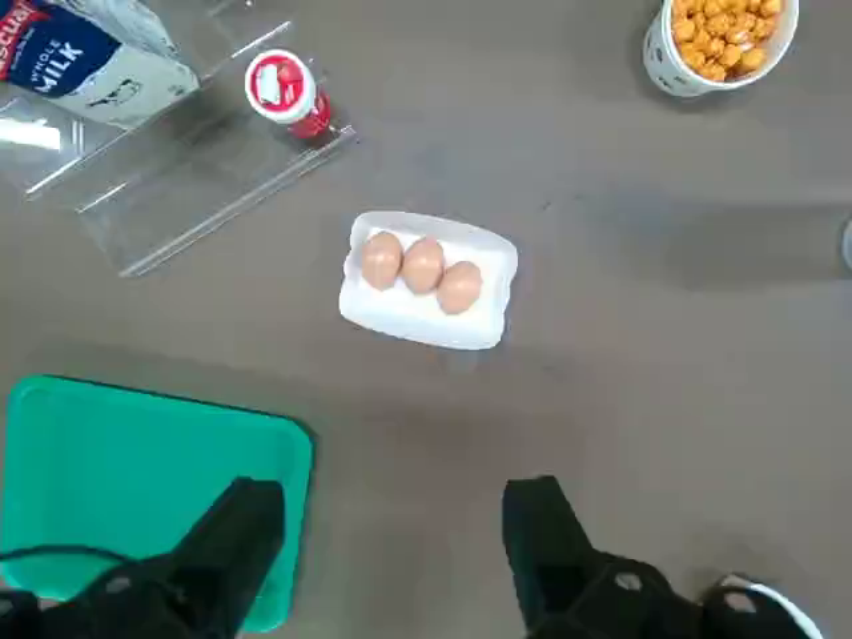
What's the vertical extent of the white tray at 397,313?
It's 2.3cm tall.
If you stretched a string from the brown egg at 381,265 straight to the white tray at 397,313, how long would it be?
They're about 5.6cm apart.
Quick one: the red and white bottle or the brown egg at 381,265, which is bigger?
I'd go with the red and white bottle.
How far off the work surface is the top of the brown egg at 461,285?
It reaches 3.4cm.
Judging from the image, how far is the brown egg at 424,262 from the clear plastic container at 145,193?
roughly 30.4cm
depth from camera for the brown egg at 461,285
Somewhere near 51.8cm.
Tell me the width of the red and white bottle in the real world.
Looks like 5.1cm.
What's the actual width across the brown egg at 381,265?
About 3.9cm.
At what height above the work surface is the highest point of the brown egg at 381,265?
Its top is 3.4cm up.
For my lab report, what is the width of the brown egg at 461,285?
roughly 4.2cm
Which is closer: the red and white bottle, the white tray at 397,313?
the red and white bottle
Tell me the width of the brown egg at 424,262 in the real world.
Around 4.0cm, I'd say.
